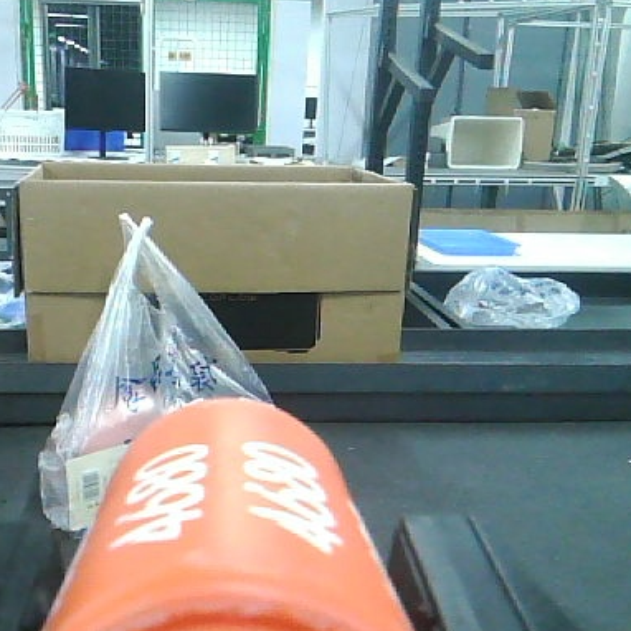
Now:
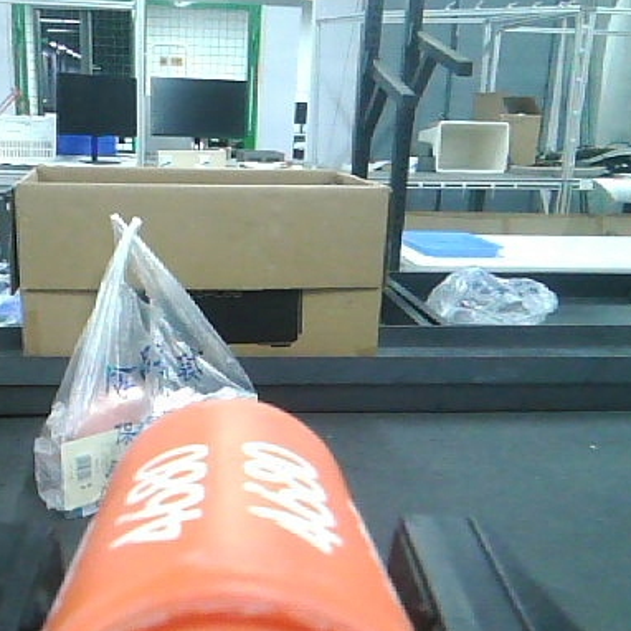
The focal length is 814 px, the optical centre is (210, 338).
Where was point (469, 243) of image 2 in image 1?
[486, 241]
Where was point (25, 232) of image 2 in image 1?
[30, 231]
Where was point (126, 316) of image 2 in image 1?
[136, 323]
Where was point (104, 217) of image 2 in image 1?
[113, 216]
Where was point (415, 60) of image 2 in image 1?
[432, 53]
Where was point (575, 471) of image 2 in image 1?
[610, 486]
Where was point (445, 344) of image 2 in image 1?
[468, 349]
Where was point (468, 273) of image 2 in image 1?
[487, 272]
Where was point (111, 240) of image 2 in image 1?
[120, 241]
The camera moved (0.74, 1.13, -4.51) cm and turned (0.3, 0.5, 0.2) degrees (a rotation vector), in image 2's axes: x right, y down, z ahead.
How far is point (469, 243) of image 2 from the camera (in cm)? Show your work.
Same point in image 1: (486, 241)
Lens distortion: small
Corrected for the turn = (486, 241) rotated by (-0.3, -0.5, -0.2) degrees = (478, 245)
Disparity in x = 478 − 469 = 9 px, too small to triangulate
Depth ≈ 229.4 cm
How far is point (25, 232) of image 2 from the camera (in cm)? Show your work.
Same point in image 1: (30, 231)
Lens distortion: small
Corrected for the turn = (30, 231) rotated by (-0.3, -0.5, -0.2) degrees = (22, 236)
Disparity in y = 236 − 232 = 4 px, too small to triangulate
Depth ≈ 91.3 cm
